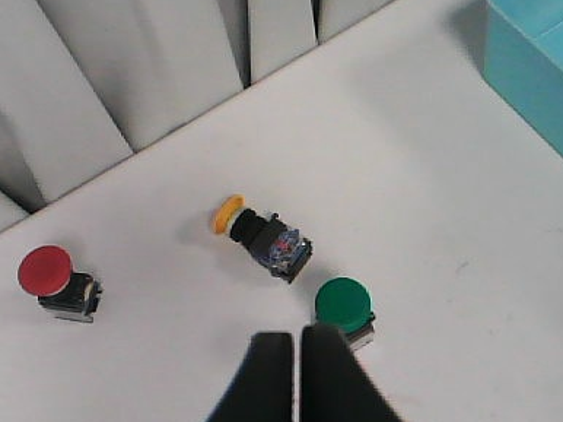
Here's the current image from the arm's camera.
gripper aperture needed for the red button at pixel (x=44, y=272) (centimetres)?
3.8 cm
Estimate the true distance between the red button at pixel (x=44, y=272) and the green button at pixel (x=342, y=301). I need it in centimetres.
21.6 cm
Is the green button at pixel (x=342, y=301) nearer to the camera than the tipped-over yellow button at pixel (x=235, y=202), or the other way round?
The green button
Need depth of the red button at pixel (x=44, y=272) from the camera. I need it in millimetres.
518 mm
